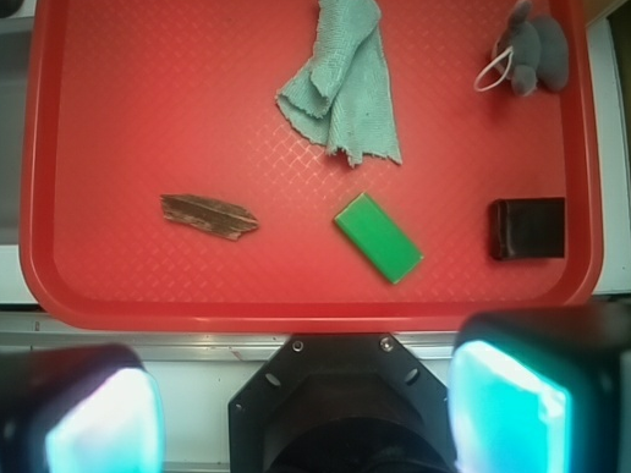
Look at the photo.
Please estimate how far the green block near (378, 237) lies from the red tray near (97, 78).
Looks like 24.3 cm.
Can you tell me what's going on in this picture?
A gripper is positioned by a red tray holding a teal cloth, a gray plush toy, a green block, a dark block and a rough brown piece that looks like wood or bark.
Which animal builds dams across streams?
The beaver.
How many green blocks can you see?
Just one.
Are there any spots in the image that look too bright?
Yes, the glowing gripper fingertips at the bottom corners are washed out.
